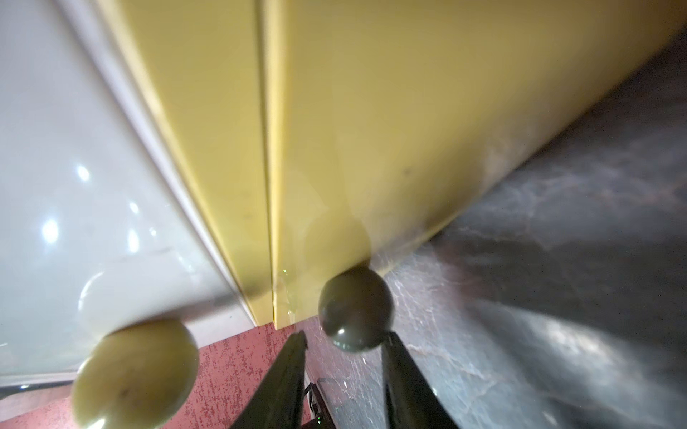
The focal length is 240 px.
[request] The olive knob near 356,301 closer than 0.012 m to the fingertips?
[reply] no
